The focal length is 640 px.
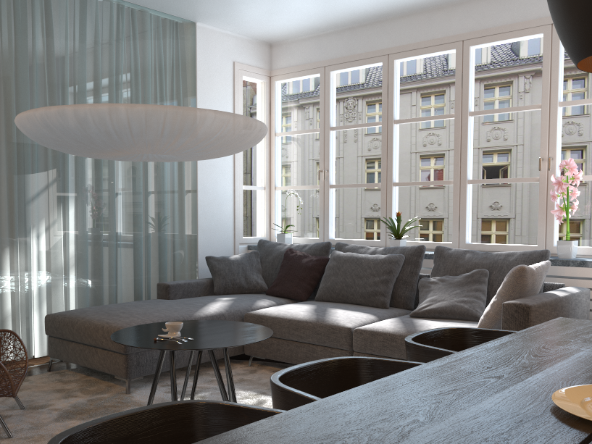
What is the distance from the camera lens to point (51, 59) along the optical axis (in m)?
4.72

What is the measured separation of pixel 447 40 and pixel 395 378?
13.5 ft

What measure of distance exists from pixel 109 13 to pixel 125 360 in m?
2.77

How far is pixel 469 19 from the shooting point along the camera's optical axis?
5.08 m

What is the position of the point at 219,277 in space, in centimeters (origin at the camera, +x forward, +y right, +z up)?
(533, -63, -47)

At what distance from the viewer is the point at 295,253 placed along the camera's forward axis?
5.31 m

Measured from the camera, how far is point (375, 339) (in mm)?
3816

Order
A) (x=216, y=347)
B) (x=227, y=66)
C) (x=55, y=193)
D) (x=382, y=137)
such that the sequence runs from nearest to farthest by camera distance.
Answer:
(x=216, y=347), (x=55, y=193), (x=382, y=137), (x=227, y=66)

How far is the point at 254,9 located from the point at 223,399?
329 centimetres

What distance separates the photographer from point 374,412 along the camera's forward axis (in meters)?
1.33

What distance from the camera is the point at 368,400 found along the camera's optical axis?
1.43m

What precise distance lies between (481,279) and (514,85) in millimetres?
59237

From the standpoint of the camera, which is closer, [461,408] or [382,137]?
[461,408]

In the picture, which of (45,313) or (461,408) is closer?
(461,408)

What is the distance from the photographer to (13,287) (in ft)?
14.7

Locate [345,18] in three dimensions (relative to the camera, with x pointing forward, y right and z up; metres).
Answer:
(5.61, 0.43, 1.74)

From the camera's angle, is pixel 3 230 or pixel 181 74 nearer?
pixel 3 230

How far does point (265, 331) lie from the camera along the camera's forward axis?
343 centimetres

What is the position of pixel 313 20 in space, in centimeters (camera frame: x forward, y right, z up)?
(567, 15, 174)

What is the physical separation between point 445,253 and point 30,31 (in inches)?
131

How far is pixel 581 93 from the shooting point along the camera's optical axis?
55.2 m

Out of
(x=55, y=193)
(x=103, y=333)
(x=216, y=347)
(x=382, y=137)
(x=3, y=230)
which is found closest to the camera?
(x=216, y=347)

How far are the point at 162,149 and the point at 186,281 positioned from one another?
1.90m
